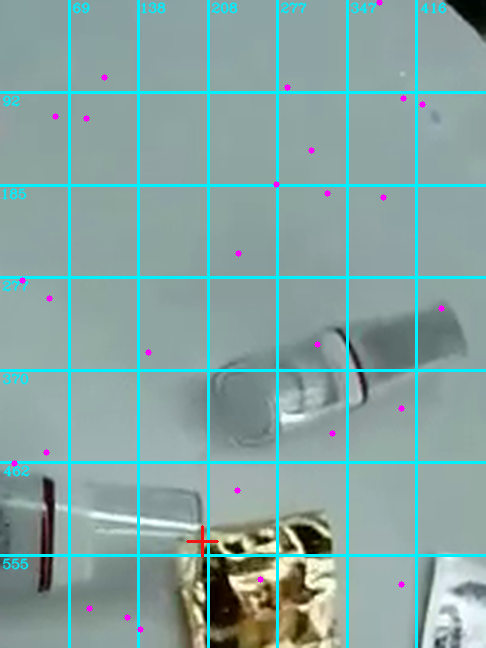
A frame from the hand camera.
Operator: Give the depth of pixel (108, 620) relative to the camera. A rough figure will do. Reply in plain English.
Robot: Pixel (108, 620) sits about 120 mm away.
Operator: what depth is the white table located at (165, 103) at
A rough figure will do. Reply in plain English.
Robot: Close to 208 mm.
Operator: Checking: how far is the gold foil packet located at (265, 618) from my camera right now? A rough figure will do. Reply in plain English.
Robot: Depth: 144 mm.
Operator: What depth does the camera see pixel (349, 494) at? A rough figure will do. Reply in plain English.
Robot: 182 mm.
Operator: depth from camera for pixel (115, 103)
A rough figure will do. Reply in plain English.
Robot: I'd estimate 194 mm.
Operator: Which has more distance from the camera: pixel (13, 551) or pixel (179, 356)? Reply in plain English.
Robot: Pixel (179, 356), it's more distant.
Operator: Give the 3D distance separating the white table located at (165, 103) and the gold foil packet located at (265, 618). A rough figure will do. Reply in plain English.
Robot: Best guess: 208 mm.
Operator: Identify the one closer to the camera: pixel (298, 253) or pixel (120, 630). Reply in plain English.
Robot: pixel (120, 630)
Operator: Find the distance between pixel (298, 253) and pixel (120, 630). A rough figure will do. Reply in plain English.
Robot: Estimated: 159 mm.
